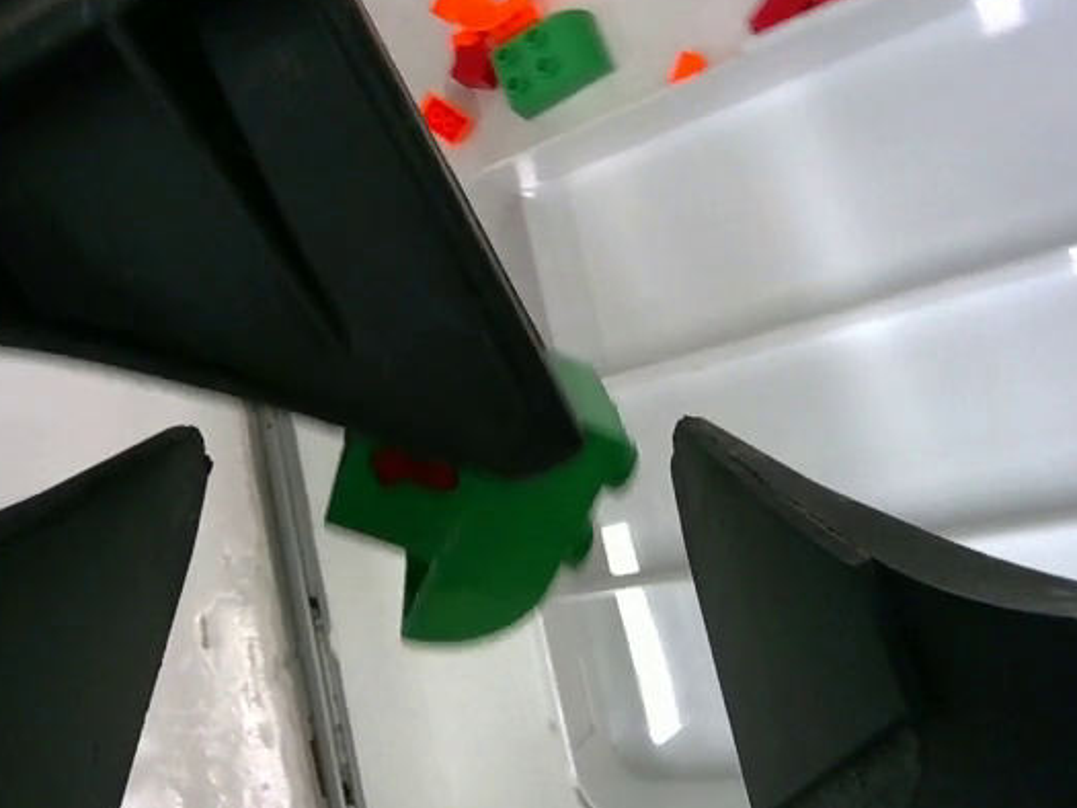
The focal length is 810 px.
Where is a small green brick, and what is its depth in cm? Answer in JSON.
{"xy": [554, 58], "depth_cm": 36.2}
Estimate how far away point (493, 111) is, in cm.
39.7
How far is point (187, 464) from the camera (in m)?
0.14
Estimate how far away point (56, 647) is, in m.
0.10
